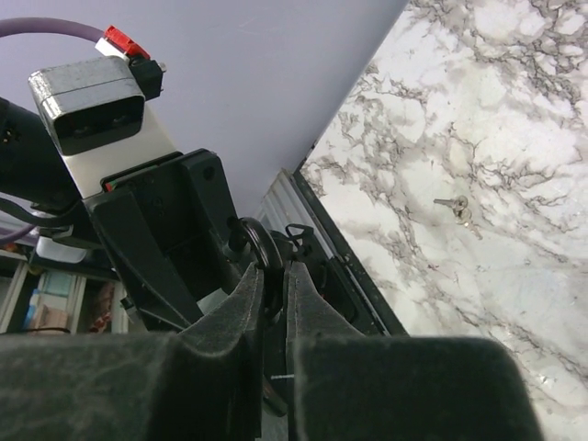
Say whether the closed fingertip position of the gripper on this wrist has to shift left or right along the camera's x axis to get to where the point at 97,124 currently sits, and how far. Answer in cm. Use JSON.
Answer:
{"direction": "left", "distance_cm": 8.8}

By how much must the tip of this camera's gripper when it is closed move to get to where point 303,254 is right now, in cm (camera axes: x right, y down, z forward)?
(1.7, 3.3, 44.8)

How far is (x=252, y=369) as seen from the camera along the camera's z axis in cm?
6.5

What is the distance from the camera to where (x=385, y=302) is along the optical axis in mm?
465

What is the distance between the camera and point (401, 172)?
0.502m

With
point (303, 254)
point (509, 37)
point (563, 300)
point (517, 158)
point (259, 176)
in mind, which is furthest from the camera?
point (259, 176)

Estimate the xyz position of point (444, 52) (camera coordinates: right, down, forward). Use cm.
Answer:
(20.6, -23.8, 49.8)

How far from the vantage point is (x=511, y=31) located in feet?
1.383

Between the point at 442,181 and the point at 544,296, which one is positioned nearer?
the point at 544,296

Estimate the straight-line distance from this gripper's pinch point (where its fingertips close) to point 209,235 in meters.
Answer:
0.085

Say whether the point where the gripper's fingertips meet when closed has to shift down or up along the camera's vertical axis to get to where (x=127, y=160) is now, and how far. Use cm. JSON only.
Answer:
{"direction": "up", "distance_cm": 5.4}

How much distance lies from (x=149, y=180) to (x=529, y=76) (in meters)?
0.409

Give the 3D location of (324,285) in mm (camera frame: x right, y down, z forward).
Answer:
(43, 95, 552)

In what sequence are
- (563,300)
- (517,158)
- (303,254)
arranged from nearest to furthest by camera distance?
(563,300) → (517,158) → (303,254)

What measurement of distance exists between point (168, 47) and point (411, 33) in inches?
15.15

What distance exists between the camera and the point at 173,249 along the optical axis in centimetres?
22.1

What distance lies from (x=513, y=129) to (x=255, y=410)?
42.3 centimetres

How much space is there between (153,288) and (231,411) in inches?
5.63

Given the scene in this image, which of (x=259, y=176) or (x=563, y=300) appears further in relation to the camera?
(x=259, y=176)

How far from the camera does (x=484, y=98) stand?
426 mm

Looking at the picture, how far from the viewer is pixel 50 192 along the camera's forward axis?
237 millimetres

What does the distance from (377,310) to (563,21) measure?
1.262ft

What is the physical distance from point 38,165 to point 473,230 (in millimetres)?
397

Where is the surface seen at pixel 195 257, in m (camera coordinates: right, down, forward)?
(-0.066, 0.022, 0.233)

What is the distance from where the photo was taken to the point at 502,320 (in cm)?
34.4

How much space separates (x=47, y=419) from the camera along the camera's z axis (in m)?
0.030

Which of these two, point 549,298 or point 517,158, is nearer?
point 549,298
